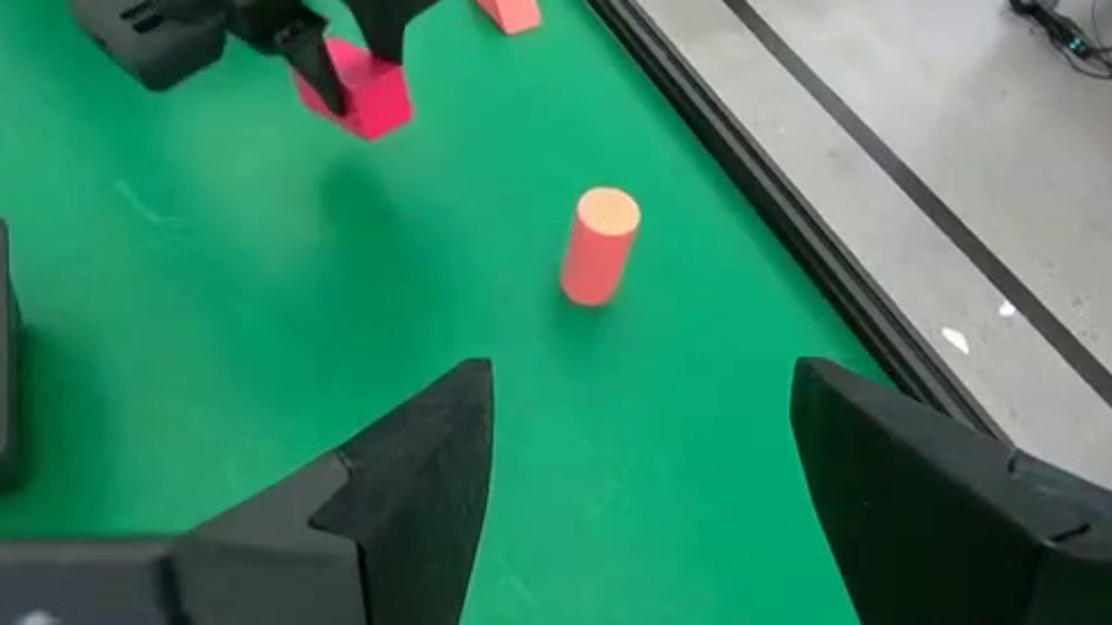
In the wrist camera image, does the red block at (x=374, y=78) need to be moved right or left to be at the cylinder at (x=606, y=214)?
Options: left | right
right
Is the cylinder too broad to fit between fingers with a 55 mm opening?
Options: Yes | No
No
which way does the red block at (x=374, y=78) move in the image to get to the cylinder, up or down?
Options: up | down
down
